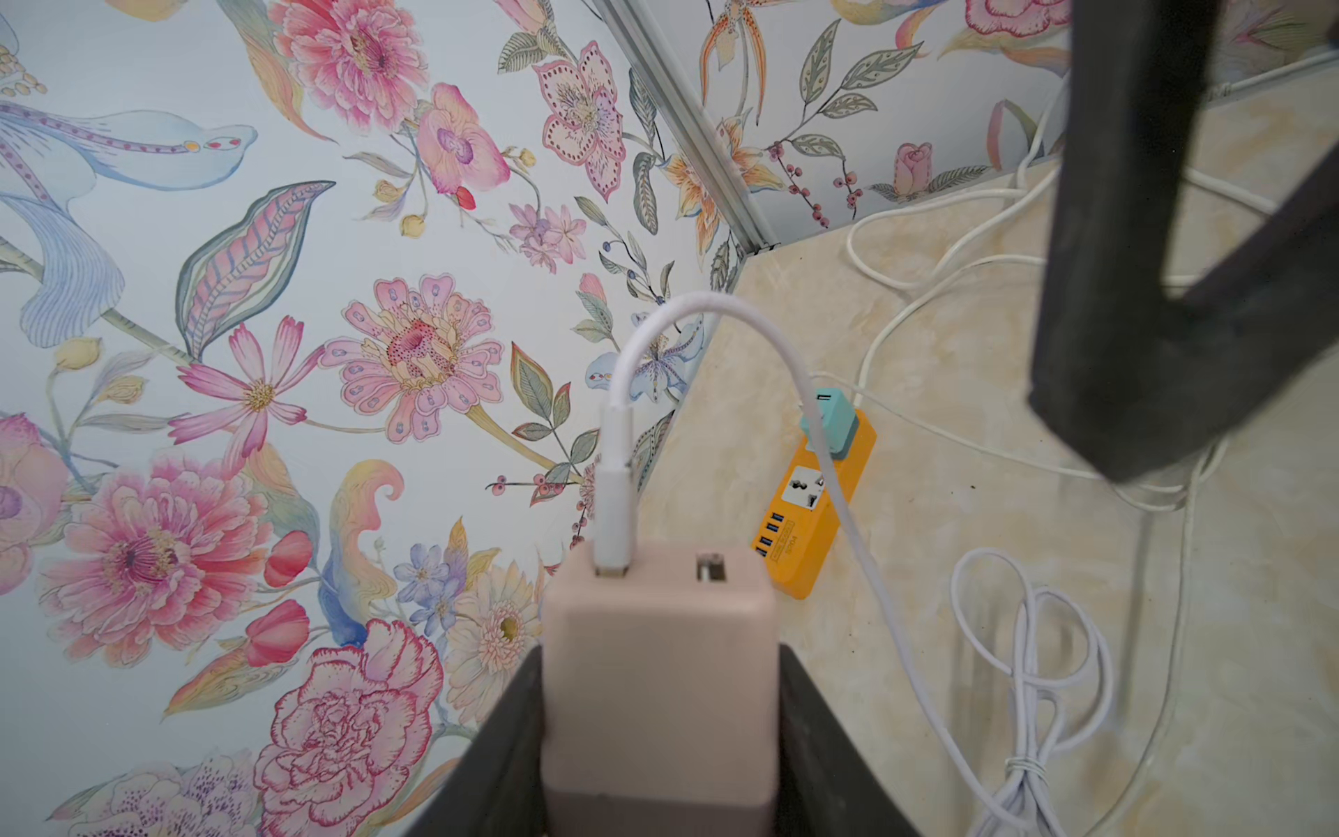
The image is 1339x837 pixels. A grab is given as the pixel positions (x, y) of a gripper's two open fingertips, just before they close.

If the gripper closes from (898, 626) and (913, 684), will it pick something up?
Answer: No

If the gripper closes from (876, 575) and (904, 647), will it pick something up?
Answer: No

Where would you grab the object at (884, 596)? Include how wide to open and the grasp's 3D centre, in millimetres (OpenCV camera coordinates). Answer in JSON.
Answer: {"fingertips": [[858, 626], [922, 591]], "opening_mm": 50, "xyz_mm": [161, 134, 334]}

